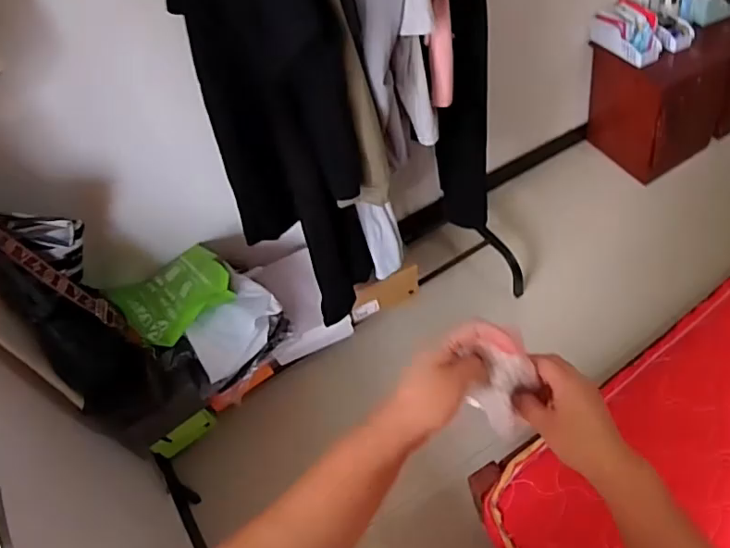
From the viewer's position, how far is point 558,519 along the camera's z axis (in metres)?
1.025

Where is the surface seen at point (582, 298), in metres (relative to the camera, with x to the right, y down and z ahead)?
(0.698, 0.079, 1.738)

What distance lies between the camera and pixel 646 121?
174.2cm

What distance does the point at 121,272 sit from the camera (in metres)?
1.508

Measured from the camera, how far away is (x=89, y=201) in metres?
1.291

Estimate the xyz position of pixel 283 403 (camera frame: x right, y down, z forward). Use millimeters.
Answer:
(-258, 387, 1693)

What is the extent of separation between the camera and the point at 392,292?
1.625 metres

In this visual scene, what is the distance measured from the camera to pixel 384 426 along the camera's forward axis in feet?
1.375

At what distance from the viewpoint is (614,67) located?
172.2 centimetres

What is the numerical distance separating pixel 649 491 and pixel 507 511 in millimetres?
664

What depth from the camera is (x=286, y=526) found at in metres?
0.375

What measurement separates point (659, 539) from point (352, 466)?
0.262m

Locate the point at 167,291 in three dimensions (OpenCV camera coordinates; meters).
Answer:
(-0.541, 0.046, 1.485)

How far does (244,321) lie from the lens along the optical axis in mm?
1426

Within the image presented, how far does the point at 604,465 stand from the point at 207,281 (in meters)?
1.137
